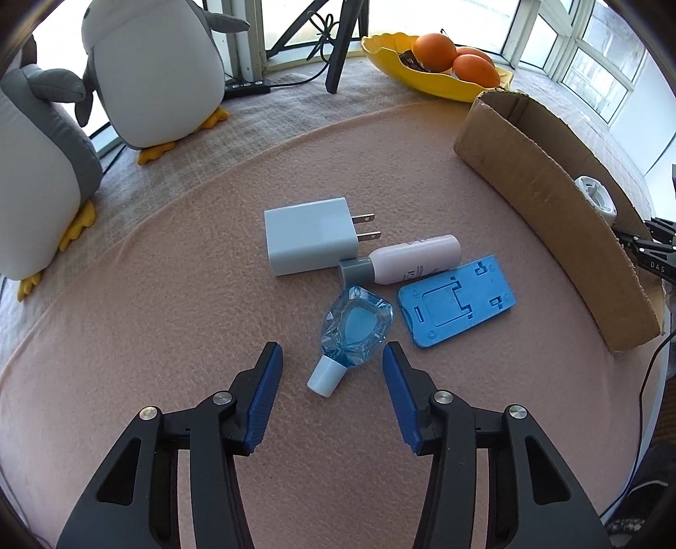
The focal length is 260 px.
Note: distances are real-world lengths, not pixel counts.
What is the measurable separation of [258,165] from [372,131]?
0.348 feet

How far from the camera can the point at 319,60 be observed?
281 millimetres

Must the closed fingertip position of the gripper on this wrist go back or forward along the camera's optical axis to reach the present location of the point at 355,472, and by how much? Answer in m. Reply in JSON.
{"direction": "back", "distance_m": 0.028}

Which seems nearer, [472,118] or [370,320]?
[370,320]

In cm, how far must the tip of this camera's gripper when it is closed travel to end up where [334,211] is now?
7.2

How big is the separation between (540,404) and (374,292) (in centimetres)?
13.8

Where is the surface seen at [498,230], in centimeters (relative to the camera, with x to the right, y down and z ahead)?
(12.7, -3.9, 16.7)

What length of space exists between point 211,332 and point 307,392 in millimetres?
61

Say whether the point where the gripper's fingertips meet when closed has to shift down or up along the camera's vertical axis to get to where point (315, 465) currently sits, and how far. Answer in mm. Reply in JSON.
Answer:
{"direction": "down", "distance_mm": 55}

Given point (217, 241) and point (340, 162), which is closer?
point (217, 241)

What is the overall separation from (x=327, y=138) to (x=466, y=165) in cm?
12.5

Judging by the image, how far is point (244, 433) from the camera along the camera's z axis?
0.208 feet

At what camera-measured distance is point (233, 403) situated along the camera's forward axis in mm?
71

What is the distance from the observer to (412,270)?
5.25 inches

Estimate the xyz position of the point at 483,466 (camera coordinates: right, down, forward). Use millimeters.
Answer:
(86, 106, 102)

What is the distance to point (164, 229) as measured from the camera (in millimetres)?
154

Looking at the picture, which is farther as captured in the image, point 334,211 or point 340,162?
point 340,162

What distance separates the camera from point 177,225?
6.13 inches

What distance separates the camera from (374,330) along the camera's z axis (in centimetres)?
11.9

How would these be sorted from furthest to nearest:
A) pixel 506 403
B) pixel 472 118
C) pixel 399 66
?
pixel 399 66
pixel 472 118
pixel 506 403

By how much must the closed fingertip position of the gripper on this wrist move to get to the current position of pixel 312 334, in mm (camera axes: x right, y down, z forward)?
(-10, -7, 1)

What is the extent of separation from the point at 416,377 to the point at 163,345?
0.132m

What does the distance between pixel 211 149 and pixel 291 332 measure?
0.178 metres

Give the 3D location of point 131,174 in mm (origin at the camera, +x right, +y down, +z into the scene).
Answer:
(-197, -104, 182)

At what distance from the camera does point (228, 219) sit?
15.8cm

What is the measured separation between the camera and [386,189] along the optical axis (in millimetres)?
175

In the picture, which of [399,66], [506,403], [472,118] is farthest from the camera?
[399,66]
